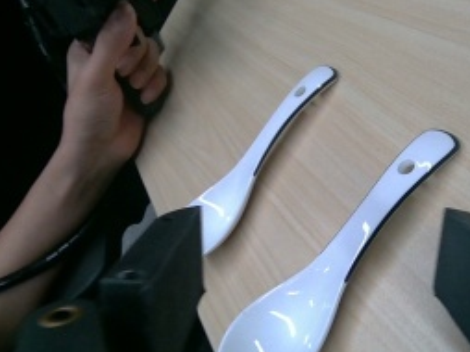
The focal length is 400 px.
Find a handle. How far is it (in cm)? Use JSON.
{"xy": [430, 150], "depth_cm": 15.2}
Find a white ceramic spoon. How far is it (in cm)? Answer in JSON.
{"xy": [222, 201], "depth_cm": 22.6}
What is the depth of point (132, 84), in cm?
33.3
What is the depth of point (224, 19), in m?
0.33
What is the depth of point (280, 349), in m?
0.16
